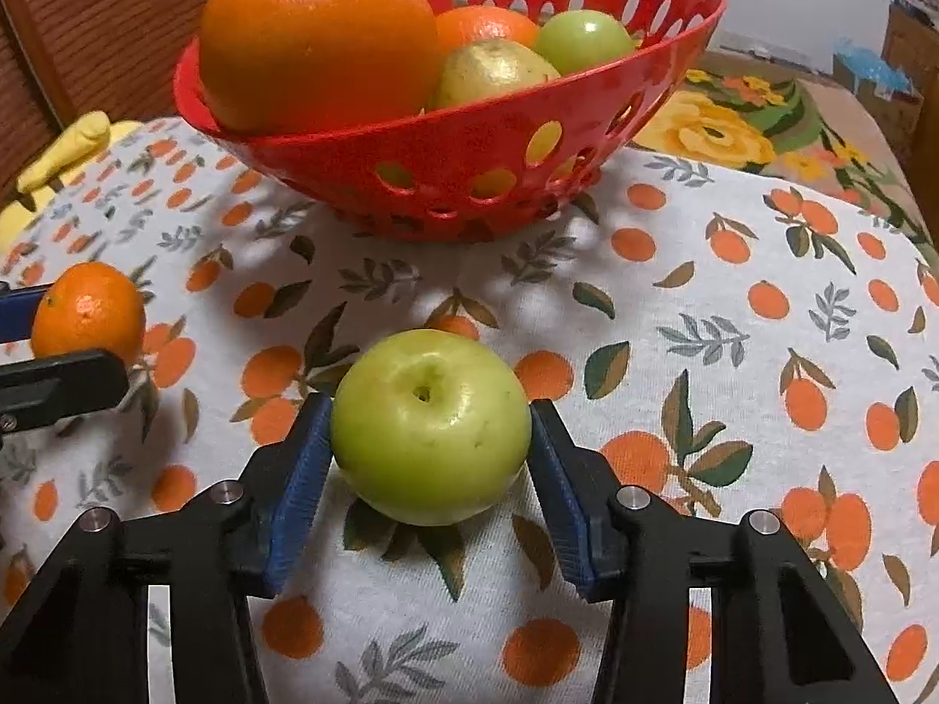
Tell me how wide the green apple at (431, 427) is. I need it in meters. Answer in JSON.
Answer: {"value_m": 0.047}
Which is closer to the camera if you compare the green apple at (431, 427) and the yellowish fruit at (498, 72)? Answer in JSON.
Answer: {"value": "green apple"}
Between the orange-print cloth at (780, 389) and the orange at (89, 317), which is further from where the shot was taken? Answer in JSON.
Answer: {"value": "orange-print cloth"}
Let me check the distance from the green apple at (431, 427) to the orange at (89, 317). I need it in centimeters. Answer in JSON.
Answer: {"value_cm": 10.0}
